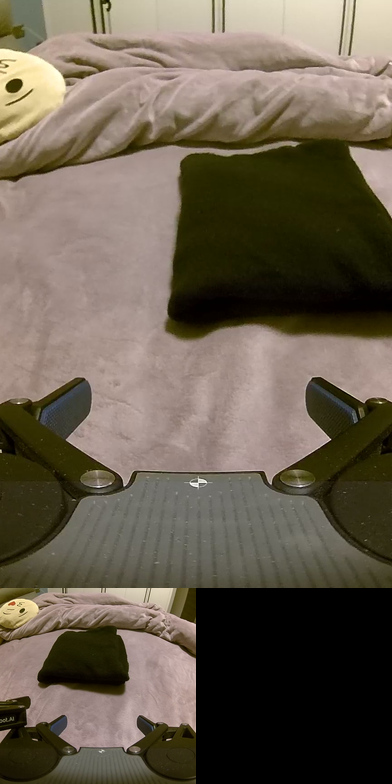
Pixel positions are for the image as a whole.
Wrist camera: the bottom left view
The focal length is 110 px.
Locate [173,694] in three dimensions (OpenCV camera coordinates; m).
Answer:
(0.248, 0.027, 0.308)

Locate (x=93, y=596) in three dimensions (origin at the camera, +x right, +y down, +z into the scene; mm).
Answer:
(-39, -738, 707)

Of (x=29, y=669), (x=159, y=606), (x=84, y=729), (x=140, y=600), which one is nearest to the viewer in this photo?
(x=84, y=729)

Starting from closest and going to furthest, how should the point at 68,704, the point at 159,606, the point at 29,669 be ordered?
the point at 68,704
the point at 29,669
the point at 159,606

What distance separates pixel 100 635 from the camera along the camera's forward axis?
394mm

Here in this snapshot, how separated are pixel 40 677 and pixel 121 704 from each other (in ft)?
0.800

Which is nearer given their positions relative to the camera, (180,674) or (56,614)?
(180,674)

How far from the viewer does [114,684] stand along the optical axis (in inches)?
12.37

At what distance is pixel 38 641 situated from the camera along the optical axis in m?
0.513

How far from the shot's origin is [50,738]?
6.5 centimetres

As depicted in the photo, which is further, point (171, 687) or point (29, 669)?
point (29, 669)

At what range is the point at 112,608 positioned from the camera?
0.552 meters

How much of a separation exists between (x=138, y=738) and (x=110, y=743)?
2.60 inches

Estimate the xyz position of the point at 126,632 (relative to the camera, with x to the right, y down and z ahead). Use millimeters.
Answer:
(160, -309, 580)

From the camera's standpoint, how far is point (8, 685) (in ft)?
1.026

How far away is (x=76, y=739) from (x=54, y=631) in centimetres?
60.2

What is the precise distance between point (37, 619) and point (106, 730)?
69.7 cm

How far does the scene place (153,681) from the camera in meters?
0.344

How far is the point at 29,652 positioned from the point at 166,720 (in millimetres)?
598

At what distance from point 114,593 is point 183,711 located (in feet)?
7.092

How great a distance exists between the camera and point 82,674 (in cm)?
28.6

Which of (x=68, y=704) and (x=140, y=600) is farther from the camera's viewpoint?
(x=140, y=600)

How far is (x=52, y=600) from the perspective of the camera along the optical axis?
0.720 metres
